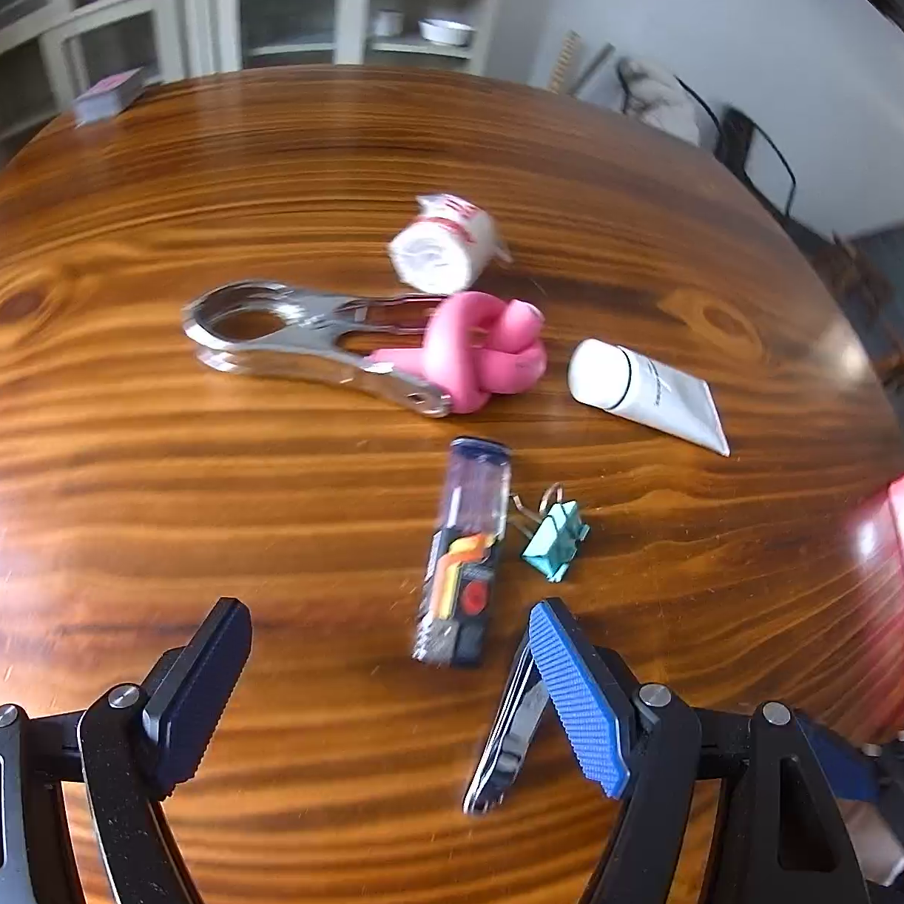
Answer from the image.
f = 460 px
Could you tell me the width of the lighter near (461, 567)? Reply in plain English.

The span of the lighter near (461, 567) from edge to edge is 2.2 centimeters.

